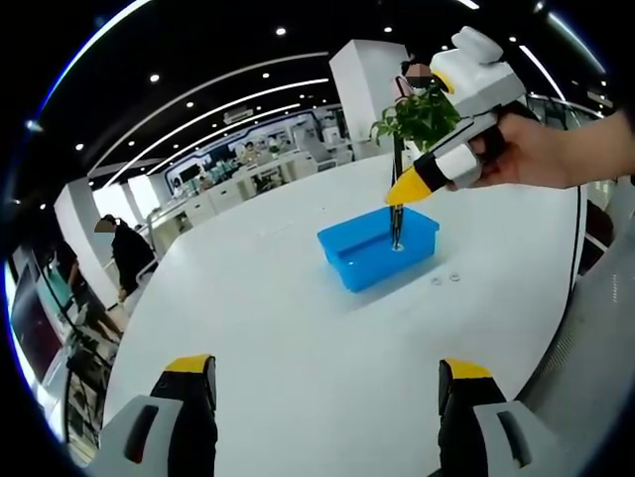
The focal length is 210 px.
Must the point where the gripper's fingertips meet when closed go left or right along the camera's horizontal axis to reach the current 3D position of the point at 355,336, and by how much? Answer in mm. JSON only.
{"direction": "right", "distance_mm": 30}

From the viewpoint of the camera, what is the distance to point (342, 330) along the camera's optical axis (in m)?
0.248

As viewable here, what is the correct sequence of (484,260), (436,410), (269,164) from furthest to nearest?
1. (269,164)
2. (484,260)
3. (436,410)

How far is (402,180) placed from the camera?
0.557 feet

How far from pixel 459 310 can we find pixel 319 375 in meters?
0.185

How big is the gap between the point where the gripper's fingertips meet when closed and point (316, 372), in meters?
0.118

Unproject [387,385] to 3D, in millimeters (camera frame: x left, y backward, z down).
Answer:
(-60, -175, 128)

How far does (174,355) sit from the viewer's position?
0.264 m

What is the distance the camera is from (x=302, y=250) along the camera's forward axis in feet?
1.412

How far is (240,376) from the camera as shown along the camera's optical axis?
22.0cm

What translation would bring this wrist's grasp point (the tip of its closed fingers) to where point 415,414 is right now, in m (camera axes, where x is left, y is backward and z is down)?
(-0.077, -0.024, 0.087)

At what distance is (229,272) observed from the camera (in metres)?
0.438

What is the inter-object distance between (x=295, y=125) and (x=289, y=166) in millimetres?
2671

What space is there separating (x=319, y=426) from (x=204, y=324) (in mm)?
271

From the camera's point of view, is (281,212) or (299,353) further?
(281,212)

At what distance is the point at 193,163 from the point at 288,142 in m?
2.619

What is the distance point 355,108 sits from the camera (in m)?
2.668

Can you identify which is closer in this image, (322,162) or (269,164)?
(322,162)

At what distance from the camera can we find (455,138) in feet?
0.419

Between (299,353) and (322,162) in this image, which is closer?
(299,353)

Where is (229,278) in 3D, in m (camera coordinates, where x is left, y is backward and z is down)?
(0.214, -0.419, 0.047)

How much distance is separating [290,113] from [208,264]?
212.41 inches

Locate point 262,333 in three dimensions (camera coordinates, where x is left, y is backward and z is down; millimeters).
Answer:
(93, -274, 109)

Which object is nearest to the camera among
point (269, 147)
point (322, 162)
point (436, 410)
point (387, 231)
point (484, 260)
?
point (436, 410)

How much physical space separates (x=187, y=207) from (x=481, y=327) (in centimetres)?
286.4

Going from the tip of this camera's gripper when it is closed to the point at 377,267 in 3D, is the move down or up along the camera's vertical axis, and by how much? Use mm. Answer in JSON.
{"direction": "up", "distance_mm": 44}

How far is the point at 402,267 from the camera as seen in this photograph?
0.987 ft
